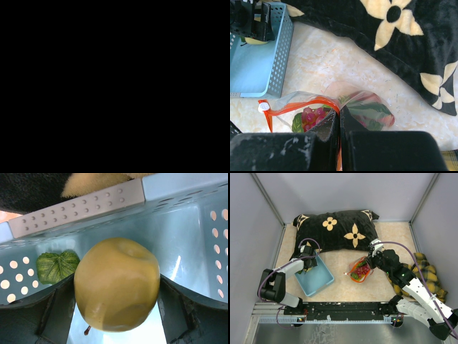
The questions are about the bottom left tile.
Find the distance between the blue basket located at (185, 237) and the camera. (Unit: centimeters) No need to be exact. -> Approx. 14 cm.
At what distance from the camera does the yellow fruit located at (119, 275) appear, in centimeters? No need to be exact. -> Approx. 9 cm.
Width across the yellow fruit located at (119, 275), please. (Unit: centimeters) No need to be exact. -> Approx. 7 cm.
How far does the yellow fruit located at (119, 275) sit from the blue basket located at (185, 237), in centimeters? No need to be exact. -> Approx. 9 cm.
